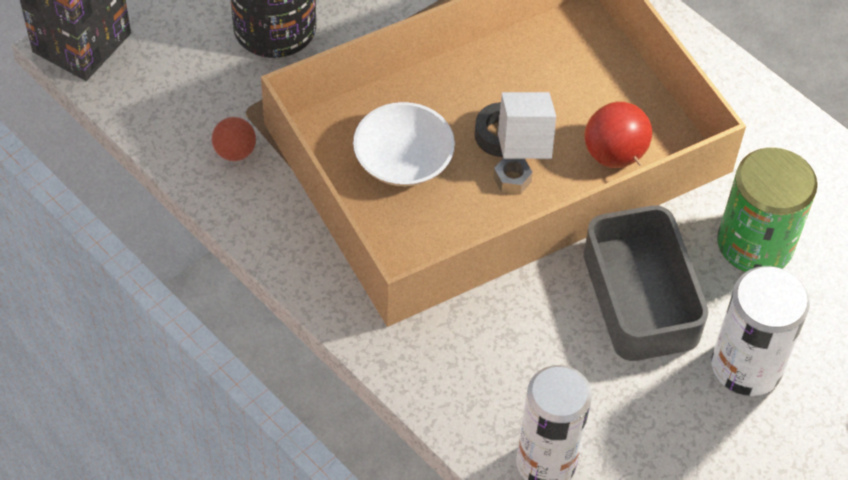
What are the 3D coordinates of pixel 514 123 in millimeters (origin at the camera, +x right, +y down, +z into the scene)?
(85, -109, 1688)

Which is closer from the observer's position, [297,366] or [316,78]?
[316,78]

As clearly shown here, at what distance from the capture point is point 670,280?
1686mm

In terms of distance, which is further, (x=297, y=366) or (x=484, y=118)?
(x=297, y=366)

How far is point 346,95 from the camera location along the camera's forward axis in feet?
5.88

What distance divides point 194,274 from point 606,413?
1.14 metres

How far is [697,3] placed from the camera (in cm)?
293.7

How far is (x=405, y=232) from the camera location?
1.71m

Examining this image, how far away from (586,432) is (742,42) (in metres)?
1.43

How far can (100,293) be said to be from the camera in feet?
3.95

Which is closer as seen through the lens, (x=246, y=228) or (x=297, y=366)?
(x=246, y=228)

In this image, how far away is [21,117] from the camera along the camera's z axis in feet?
6.92

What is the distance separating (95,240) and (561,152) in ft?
2.27

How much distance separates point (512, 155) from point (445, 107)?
0.374ft

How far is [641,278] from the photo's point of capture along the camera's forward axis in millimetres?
1686

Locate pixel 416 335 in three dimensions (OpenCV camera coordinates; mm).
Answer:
(-7, 87, 1649)

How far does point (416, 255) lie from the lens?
169.2cm
